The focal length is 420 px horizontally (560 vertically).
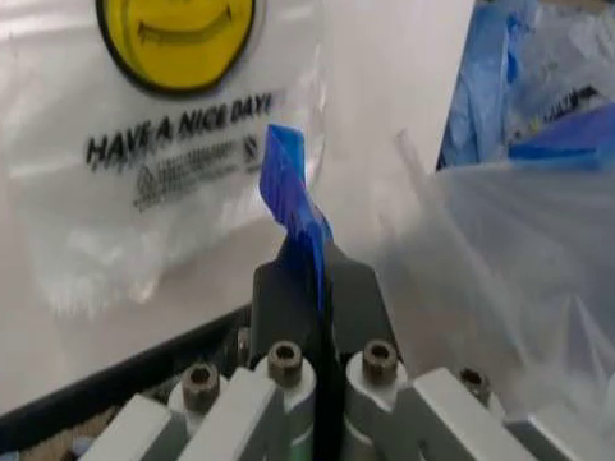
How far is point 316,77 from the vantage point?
50.2cm

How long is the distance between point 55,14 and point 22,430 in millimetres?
374

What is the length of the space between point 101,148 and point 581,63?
2.954 feet

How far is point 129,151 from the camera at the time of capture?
0.357 m

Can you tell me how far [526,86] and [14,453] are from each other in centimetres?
107.3

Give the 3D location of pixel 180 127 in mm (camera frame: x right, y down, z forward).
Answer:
(-121, -75, 391)

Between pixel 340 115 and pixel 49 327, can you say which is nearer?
pixel 49 327

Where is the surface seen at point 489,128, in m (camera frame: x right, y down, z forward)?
(0.403, -0.170, 0.967)

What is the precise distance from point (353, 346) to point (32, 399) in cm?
52.2

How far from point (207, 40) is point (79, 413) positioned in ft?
1.258

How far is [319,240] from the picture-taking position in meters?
0.108

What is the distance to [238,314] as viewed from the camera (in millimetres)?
609

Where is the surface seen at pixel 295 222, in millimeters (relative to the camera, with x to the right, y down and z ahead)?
(-3, -1, 111)

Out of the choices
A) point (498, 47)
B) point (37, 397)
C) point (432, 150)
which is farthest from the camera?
point (498, 47)

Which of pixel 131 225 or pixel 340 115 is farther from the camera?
pixel 340 115

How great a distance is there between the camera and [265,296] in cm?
10.1

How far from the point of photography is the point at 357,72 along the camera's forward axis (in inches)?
23.02

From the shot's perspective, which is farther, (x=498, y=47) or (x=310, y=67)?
(x=498, y=47)

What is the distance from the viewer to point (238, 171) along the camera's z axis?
17.94 inches

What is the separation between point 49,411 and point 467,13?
2.422 feet

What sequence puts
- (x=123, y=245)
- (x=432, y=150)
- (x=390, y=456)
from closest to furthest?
(x=390, y=456), (x=123, y=245), (x=432, y=150)

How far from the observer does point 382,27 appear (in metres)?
0.583

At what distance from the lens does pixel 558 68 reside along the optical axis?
0.909 m
